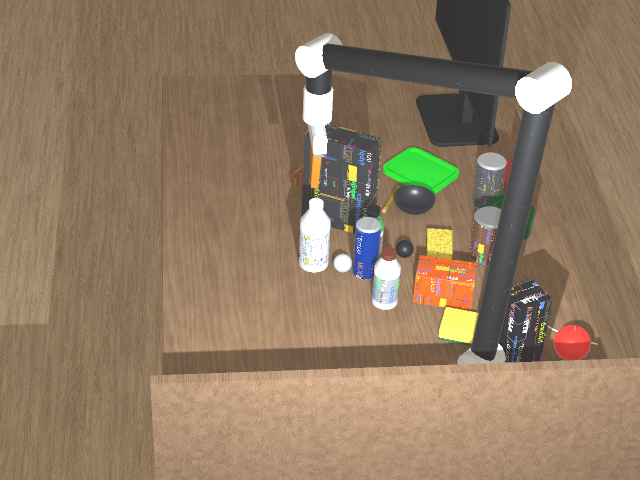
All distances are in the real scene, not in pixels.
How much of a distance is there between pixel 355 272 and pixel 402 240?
13.4 cm

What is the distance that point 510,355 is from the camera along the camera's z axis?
261.9 centimetres

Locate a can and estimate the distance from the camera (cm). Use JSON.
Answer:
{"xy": [366, 247], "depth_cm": 285.9}

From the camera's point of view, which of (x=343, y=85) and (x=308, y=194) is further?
(x=343, y=85)

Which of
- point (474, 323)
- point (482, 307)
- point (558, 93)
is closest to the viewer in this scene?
point (558, 93)

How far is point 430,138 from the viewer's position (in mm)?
3329

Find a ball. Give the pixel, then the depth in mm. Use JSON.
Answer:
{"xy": [342, 263], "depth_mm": 2909}

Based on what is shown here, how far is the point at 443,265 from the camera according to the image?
285.0 cm

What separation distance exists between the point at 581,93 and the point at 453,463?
2.66 m

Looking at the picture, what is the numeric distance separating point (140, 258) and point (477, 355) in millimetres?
1701

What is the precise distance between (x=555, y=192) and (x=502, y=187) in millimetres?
1323

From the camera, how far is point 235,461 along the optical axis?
2385 mm

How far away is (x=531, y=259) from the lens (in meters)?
2.99

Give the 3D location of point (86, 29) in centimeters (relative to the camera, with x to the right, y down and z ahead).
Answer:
(-85.6, -77.2, 506.2)

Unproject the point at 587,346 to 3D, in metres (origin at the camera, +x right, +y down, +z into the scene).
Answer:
(0.525, 0.209, 2.711)

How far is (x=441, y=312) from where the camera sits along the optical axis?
2.85 m

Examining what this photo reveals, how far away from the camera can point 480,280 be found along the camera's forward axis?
293.1cm

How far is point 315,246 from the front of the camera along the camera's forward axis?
2888 millimetres

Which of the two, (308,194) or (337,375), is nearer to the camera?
(337,375)
